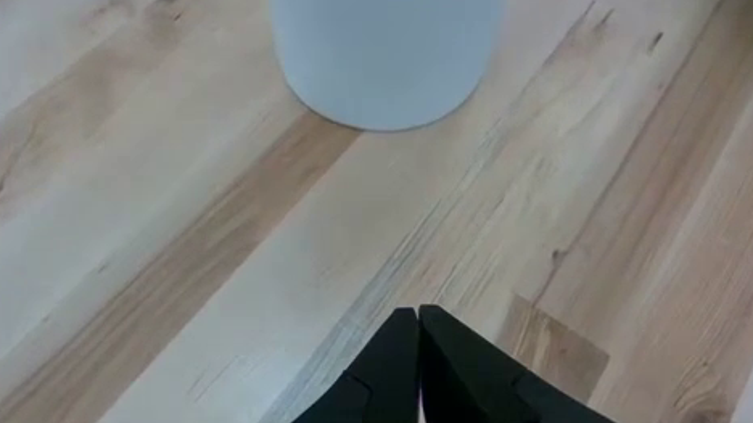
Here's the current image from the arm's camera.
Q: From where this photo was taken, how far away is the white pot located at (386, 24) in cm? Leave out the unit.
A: 17.6
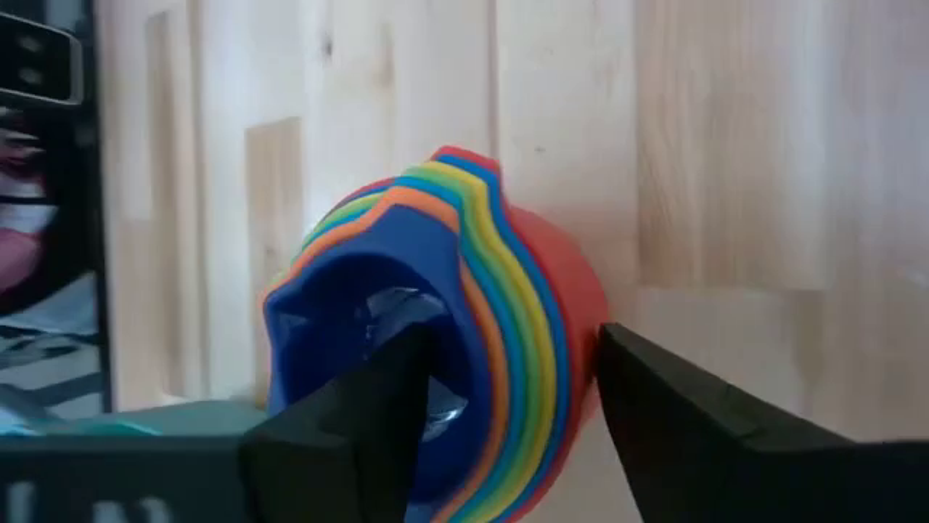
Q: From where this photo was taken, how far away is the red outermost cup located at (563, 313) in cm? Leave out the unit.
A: 9.2
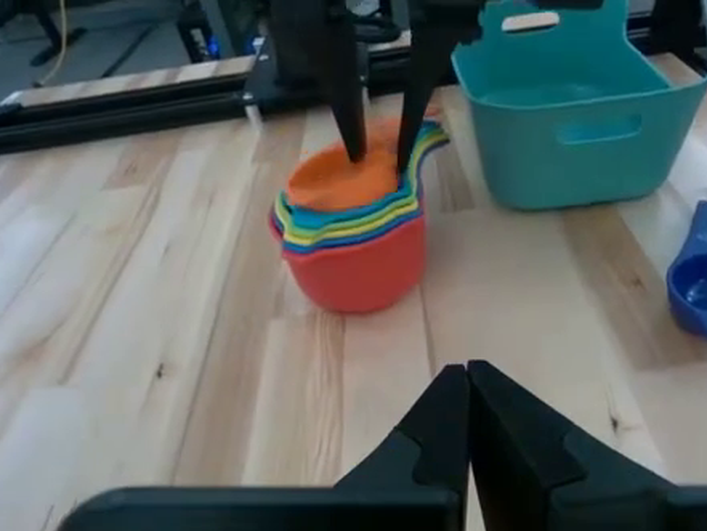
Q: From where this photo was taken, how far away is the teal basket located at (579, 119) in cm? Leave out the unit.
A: 28.2
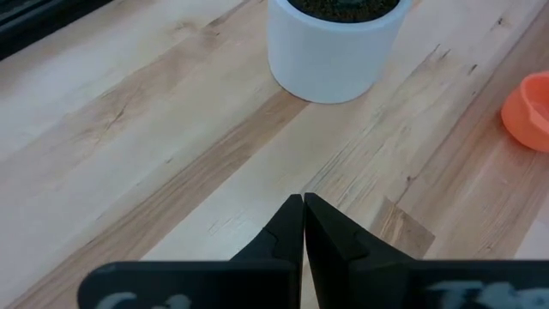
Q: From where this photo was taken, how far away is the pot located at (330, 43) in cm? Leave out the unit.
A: 17.5
